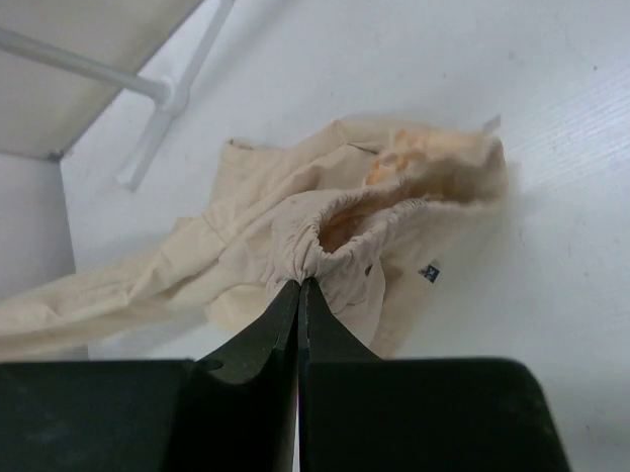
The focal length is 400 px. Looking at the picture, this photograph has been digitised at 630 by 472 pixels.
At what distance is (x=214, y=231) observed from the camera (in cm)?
47.2

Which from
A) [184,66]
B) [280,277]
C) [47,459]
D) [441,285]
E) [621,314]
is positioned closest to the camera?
[47,459]

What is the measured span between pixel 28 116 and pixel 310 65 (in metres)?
0.639

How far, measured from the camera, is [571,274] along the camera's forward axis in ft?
1.063

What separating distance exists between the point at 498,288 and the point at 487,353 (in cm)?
6.0

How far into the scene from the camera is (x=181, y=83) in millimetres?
608

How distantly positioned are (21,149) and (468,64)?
94.5 cm

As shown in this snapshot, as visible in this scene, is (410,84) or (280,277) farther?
(410,84)

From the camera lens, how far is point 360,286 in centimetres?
18.1

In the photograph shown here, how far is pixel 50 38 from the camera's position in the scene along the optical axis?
63.1 cm

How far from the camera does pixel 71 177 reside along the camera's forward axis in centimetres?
85.7

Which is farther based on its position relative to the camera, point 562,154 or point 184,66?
point 184,66

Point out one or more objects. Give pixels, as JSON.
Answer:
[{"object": "small dark label", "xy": [430, 272]}]

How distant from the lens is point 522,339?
0.344 meters

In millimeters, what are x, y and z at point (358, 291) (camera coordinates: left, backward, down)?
(-20, -182, 25)

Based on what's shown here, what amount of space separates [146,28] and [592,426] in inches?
31.14

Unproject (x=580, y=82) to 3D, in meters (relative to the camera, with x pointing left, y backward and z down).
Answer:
(-0.219, -0.325, -0.127)

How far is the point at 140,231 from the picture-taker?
2.268ft
